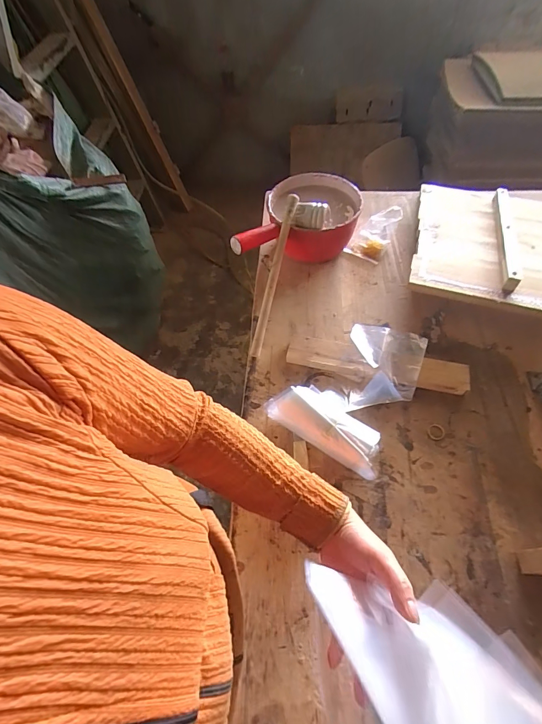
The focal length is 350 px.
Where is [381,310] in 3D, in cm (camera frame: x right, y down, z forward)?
(21.4, -9.9, 68.2)

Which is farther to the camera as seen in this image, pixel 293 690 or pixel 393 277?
pixel 393 277

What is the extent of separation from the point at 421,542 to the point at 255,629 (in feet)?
0.78

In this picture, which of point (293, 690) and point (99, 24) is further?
point (99, 24)

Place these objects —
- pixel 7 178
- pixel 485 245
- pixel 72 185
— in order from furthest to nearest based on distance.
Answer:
pixel 72 185 > pixel 7 178 > pixel 485 245

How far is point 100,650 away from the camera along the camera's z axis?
164 mm

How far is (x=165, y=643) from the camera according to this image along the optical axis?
192 millimetres

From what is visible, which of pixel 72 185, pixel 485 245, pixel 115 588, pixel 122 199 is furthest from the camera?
pixel 122 199

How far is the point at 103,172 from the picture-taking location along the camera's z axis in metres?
1.01

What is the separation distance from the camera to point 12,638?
0.14 meters

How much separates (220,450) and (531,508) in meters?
0.44

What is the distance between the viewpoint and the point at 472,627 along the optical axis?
0.28 meters

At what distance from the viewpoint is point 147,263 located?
1.18m

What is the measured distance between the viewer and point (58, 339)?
8.19 inches

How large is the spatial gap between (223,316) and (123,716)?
1.58 m

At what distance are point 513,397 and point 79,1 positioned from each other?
1520mm

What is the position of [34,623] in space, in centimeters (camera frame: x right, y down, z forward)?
(-9.9, 10.9, 14.8)

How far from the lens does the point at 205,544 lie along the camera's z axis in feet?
0.77

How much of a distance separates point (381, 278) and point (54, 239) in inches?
35.98

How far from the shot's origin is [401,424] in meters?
0.56

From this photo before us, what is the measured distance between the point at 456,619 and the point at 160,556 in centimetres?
25.6

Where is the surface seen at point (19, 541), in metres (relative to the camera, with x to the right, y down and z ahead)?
(-0.109, 0.078, 0.152)

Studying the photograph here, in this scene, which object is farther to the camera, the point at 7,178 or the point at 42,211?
the point at 42,211
